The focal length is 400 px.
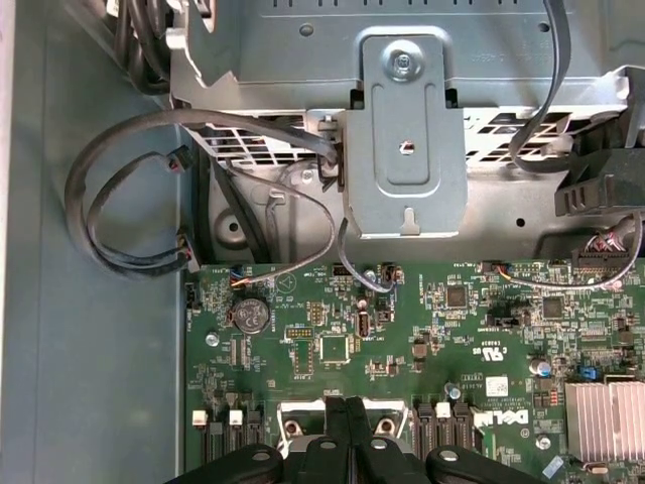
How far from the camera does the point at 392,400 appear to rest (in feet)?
0.77

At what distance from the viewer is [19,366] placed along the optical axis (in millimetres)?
111

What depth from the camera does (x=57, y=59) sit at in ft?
0.43

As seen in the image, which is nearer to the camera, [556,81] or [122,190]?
[556,81]

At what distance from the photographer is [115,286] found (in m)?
0.16

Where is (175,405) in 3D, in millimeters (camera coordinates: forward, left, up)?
(228, 85, -92)

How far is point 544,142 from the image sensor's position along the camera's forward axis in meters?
0.22

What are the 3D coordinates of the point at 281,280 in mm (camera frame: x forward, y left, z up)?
(241, 25, -21)

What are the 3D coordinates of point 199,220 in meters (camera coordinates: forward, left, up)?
(0.254, 0.079, 0.017)

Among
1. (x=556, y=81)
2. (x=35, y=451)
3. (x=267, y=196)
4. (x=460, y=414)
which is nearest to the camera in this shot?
(x=35, y=451)

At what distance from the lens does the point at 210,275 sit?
24.1 centimetres

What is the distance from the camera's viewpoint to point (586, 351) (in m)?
0.24

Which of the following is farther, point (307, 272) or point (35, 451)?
point (307, 272)

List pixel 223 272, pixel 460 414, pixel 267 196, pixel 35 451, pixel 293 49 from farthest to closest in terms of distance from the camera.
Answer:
1. pixel 267 196
2. pixel 223 272
3. pixel 460 414
4. pixel 293 49
5. pixel 35 451

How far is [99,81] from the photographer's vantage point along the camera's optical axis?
0.15 meters

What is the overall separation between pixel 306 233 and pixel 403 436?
13.6 centimetres

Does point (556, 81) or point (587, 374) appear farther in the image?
point (587, 374)

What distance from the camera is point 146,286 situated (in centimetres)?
19.4

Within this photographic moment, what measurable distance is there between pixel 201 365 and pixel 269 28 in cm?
18.4

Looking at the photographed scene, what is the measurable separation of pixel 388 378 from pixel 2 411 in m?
0.18

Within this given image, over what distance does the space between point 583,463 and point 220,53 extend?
281 mm

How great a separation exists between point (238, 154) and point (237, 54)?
7.3 cm

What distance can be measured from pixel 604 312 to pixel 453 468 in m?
0.20
